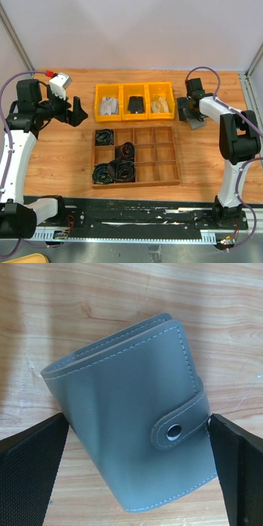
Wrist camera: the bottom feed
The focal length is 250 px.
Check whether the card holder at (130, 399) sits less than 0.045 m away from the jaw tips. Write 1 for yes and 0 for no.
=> 1
